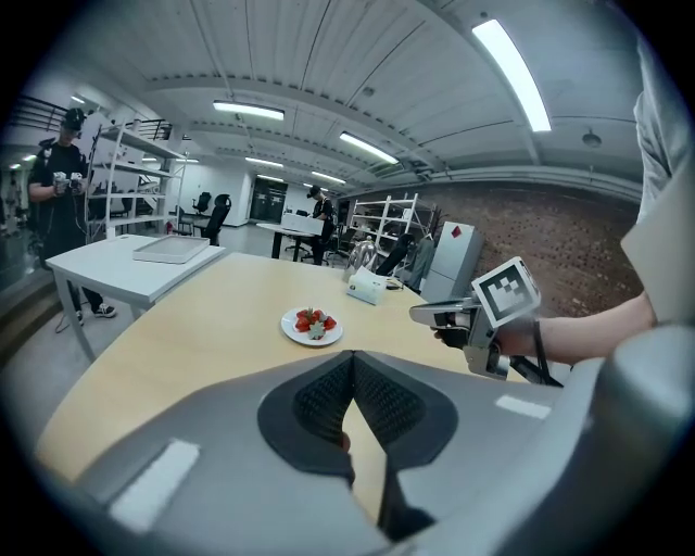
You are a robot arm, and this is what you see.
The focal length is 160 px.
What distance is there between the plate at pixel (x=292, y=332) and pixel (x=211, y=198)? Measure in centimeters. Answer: 675.4 cm
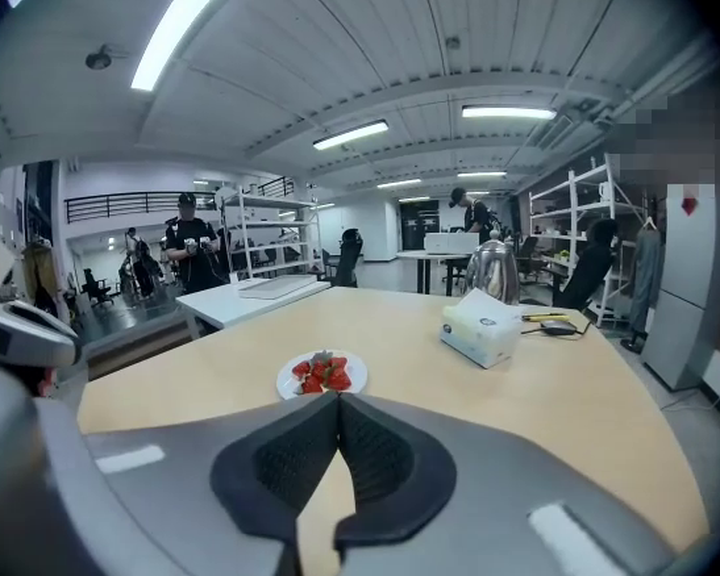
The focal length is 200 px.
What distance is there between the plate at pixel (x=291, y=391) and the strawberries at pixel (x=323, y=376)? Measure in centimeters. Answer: 5.5 cm
